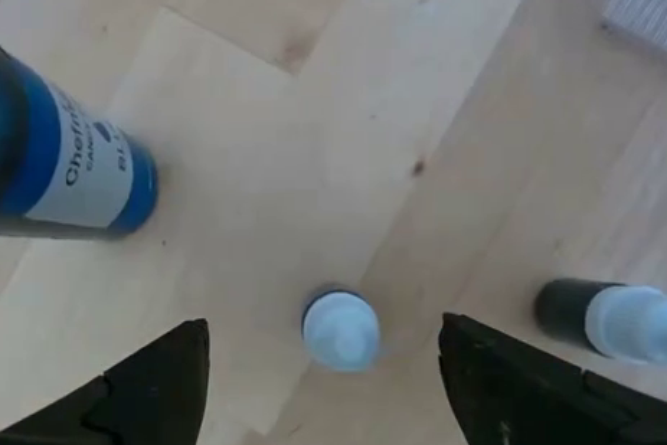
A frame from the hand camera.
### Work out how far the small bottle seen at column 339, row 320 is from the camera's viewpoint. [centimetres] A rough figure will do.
12 cm

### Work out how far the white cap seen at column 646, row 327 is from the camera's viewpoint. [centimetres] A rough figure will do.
10 cm

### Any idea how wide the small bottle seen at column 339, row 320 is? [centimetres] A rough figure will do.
2 cm

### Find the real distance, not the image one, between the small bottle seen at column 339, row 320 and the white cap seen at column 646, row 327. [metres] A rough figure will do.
0.07 m

